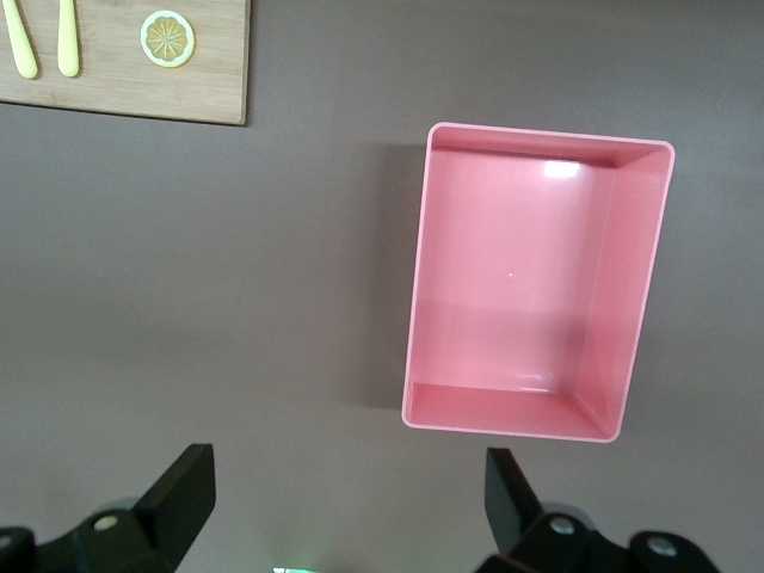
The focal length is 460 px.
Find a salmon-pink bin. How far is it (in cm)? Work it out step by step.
Pixel: (540, 221)
Edges: (415, 273), (646, 294)
Span in the image = sqrt((646 - 415)^2 + (294 - 273)^2) = 232 px
True span ≈ 25.5 cm
Depth = focal length * true span / span in the image = 460 * 25.5 / 232 = 50.6 cm
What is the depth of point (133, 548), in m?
0.092
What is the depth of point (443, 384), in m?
0.603
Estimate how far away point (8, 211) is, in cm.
57.2
